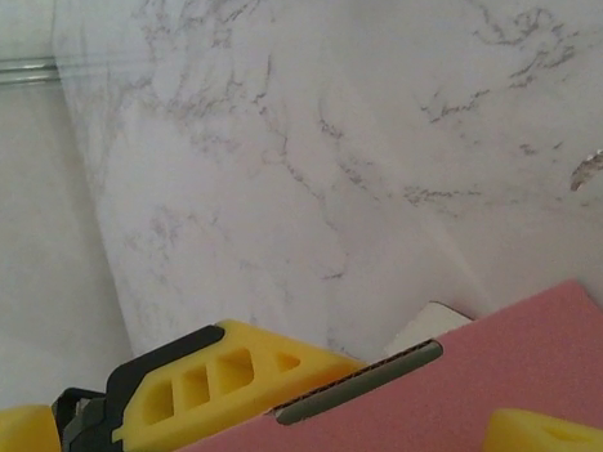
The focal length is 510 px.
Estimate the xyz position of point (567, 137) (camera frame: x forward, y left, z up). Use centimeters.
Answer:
(12.5, -6.3, 2.1)

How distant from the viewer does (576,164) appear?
0.124 m

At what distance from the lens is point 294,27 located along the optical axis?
20.8cm

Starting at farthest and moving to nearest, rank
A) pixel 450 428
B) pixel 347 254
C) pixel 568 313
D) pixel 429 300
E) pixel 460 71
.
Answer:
pixel 347 254 → pixel 429 300 → pixel 460 71 → pixel 568 313 → pixel 450 428

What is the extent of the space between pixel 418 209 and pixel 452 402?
0.269ft

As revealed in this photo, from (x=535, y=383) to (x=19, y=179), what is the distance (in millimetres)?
804

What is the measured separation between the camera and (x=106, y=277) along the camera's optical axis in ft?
2.556

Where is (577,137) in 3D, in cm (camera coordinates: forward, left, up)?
(12.3, -6.4, 2.1)

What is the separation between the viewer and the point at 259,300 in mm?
296

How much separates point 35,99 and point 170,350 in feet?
2.565

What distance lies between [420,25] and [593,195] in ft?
0.228

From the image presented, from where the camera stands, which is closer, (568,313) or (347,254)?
(568,313)

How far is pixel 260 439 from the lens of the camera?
89 millimetres

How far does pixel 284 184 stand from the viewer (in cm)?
24.2

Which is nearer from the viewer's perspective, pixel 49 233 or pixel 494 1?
pixel 494 1

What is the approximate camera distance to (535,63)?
12.8 centimetres

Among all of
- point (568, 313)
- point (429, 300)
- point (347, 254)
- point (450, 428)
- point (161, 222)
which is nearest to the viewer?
point (450, 428)

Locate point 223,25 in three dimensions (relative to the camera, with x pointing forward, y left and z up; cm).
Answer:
(25.9, 4.0, 10.3)

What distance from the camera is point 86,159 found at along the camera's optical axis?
0.677m

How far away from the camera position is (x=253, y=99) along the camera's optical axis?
0.250m

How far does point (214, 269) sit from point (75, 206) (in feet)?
1.724

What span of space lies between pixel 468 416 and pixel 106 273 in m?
0.763
